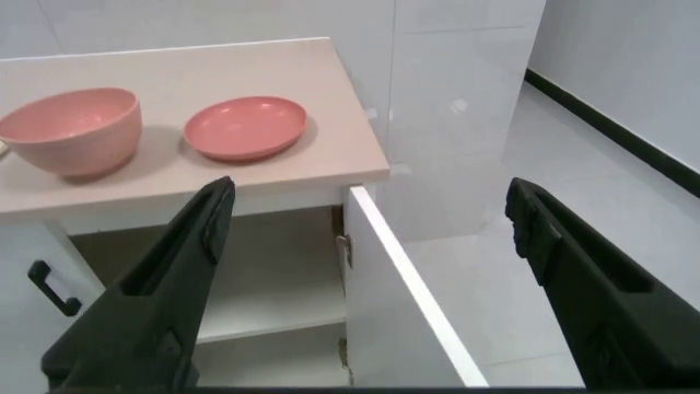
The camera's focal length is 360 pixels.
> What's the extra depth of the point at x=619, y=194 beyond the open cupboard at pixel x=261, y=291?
about 67.7 centimeters
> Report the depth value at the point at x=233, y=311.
about 65.6 centimeters
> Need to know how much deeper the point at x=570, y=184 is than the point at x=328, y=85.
about 81.0 centimeters
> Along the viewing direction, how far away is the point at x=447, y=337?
about 26.8 centimeters
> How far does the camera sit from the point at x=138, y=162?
about 45.5 centimeters
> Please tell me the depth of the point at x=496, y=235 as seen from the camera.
about 123.8 centimeters
